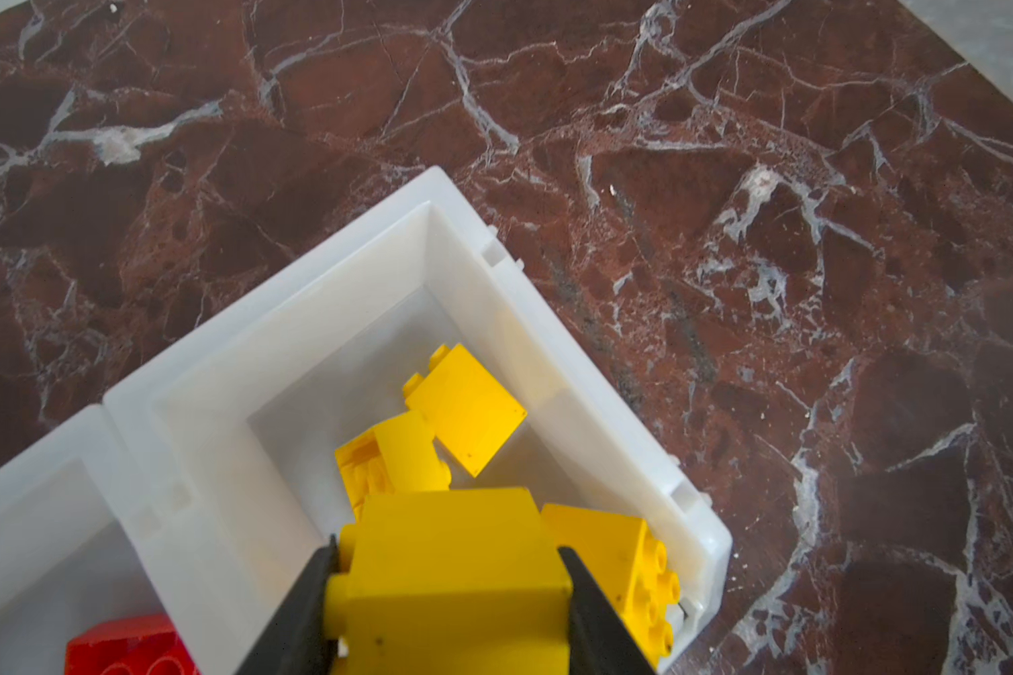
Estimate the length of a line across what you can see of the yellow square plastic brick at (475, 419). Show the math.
Real size ≈ 3.8 cm
Opposite edges: (430, 373), (501, 445)
Size in pixels = √((501 - 430)² + (445 - 373)²) = 101 px
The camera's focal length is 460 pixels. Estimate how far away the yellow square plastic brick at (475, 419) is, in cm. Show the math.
Depth = focal length · real size / size in pixels = 460 · 3.8 / 101 = 17.3 cm
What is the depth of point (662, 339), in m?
0.228
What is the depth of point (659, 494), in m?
0.134
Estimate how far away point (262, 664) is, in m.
0.065
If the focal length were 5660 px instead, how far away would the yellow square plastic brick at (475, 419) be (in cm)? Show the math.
Depth = focal length · real size / size in pixels = 5660 · 3.8 / 101 = 213.0 cm
